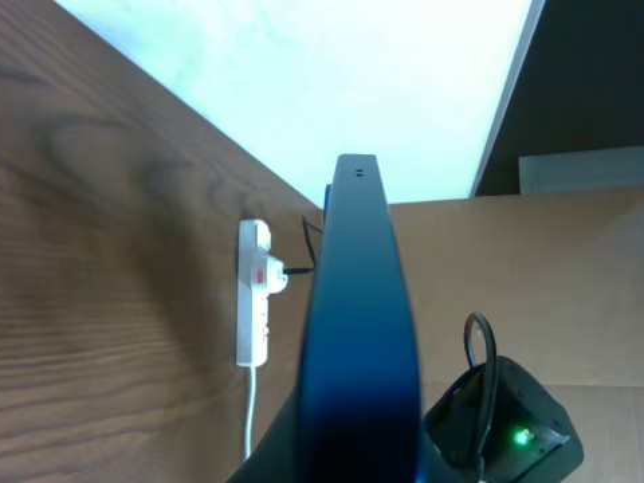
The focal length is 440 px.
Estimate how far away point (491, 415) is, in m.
0.244
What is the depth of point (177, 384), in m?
0.457
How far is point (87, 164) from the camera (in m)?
0.348
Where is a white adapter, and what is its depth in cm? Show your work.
Location: (262, 279)
Edges: (260, 364), (262, 222)
Size in pixels = sqrt((262 - 260)^2 + (364 - 222)^2) = 142 px
Real size: about 20.3 cm
Distance = focal length * real size / size in pixels = 440 * 20.3 / 142 = 62.9 cm
